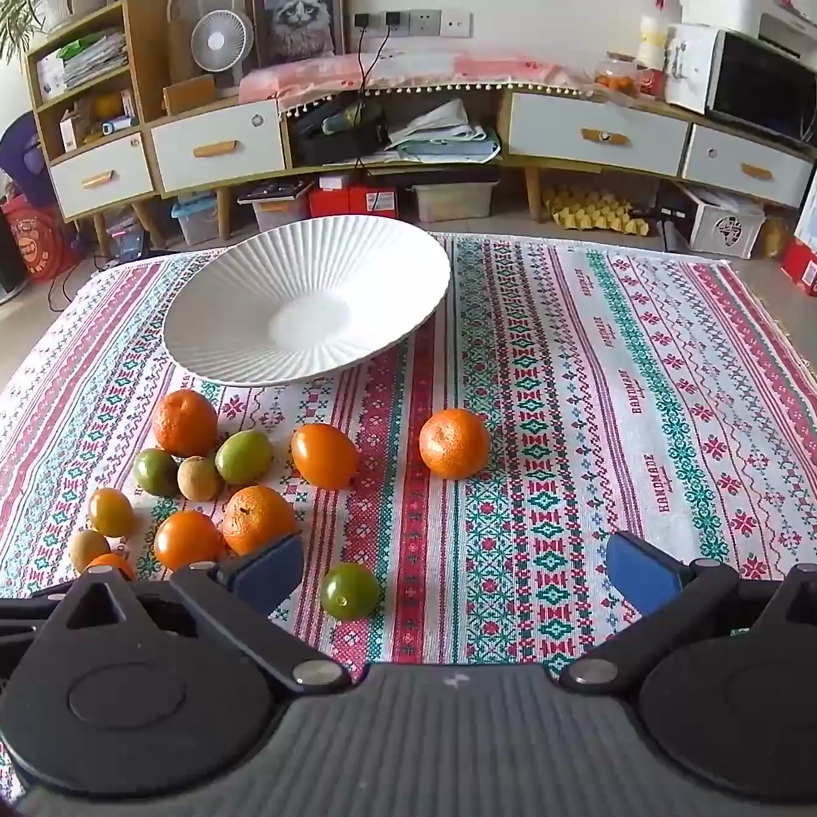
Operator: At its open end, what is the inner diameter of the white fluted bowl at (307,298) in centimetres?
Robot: 19.3
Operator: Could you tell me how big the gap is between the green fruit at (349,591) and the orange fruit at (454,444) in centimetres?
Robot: 6.3
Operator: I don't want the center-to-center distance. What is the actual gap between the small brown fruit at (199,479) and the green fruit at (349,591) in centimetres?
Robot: 8.6
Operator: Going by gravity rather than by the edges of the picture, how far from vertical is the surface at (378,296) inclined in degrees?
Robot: 65
